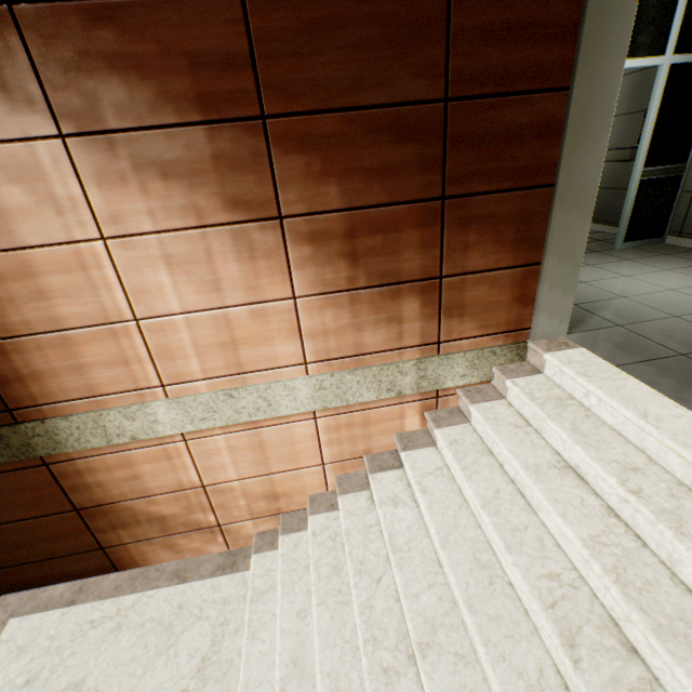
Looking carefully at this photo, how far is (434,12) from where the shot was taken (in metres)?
1.73

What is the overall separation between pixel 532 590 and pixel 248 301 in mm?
2180

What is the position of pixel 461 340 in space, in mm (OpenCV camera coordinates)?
(869, -45, 2611)

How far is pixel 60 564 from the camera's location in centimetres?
303

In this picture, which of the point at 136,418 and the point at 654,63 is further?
the point at 654,63

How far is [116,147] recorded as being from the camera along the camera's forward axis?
179cm

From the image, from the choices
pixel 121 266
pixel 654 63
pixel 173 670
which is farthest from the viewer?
pixel 654 63

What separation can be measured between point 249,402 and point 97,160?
1673mm

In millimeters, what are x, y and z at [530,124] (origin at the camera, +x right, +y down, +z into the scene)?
(1079, -1294, 2025)

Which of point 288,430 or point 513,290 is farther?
point 288,430

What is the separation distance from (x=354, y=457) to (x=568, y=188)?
8.21 ft

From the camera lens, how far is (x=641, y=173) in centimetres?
426

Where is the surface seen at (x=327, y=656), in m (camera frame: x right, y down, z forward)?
(-0.11, 1.84, 2.05)

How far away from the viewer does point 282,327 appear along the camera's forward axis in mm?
2354

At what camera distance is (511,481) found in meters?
2.18

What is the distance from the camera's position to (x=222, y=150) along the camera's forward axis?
6.10 feet

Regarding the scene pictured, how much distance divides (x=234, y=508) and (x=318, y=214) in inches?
100

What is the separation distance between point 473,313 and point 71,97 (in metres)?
2.59

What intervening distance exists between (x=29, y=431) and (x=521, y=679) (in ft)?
10.5

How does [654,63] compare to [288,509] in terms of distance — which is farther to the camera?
[654,63]

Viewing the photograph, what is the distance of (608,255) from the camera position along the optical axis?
175 inches

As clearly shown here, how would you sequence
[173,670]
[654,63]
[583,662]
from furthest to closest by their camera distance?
1. [654,63]
2. [173,670]
3. [583,662]

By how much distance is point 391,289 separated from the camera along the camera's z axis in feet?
7.71
